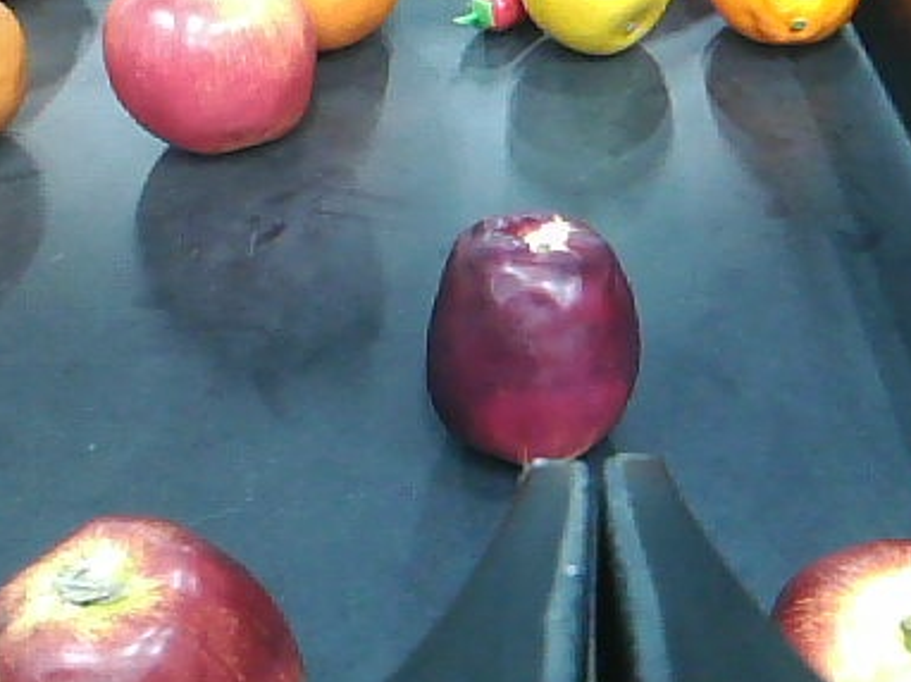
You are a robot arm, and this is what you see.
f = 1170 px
Operator: If a pan meant to centre the red apple located at (141, 661) went the wrong way, which edge of the view would the red apple located at (141, 661) drift toward, left or right? Format: JSON
Robot: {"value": "left"}
Operator: Pushing the red apple located at (141, 661) leftward: does that bring it nearer the image centre? Format: JSON
Robot: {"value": "no"}
